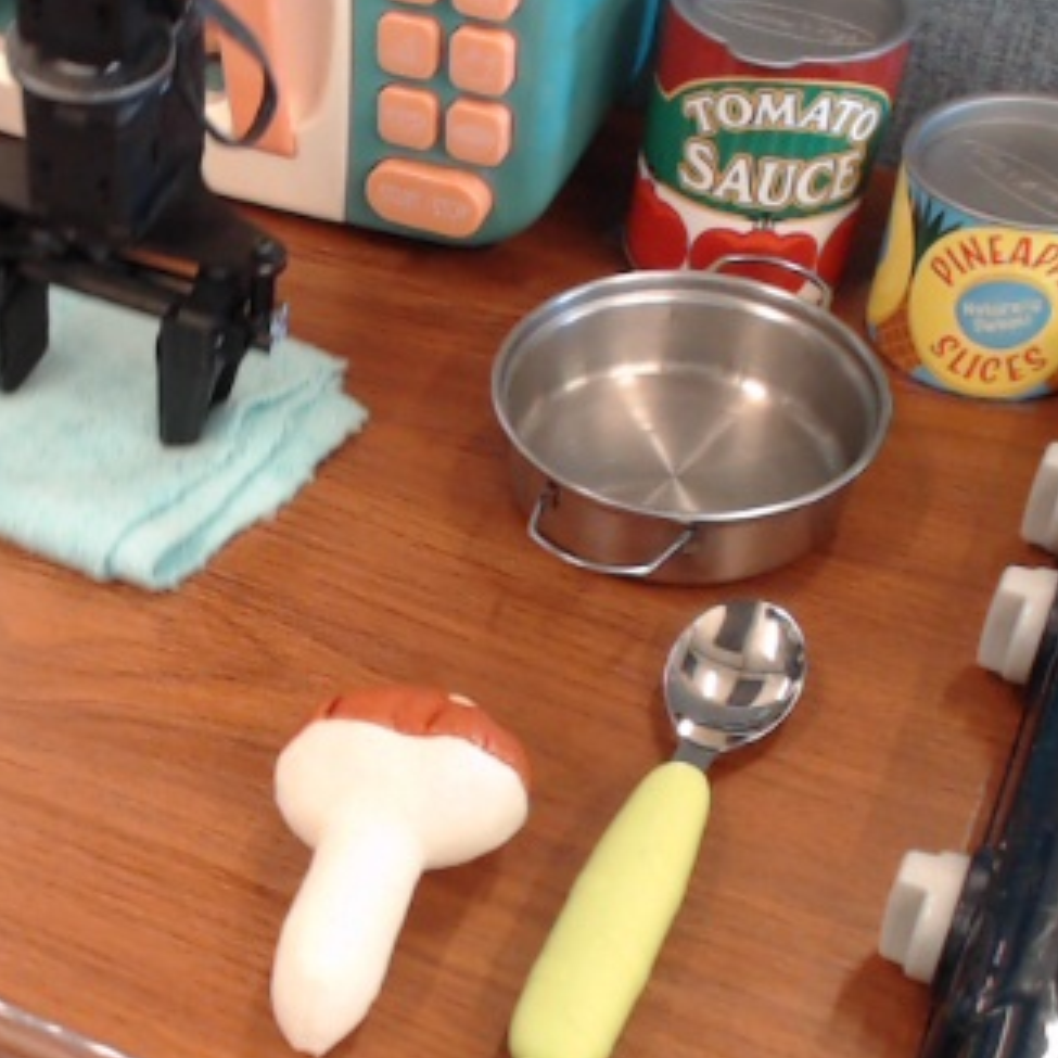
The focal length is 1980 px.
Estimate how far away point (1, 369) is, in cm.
54.6
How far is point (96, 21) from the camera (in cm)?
45.7
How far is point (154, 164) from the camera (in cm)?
49.7
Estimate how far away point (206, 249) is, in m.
0.495
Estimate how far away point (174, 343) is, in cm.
50.9
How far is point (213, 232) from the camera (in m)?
0.499
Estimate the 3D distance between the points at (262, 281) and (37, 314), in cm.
8.5
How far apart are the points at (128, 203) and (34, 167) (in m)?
0.026
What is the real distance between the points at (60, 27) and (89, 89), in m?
0.016
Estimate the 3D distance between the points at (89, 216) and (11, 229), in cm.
4.0
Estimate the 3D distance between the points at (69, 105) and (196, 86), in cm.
4.5
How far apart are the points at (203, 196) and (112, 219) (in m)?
0.029
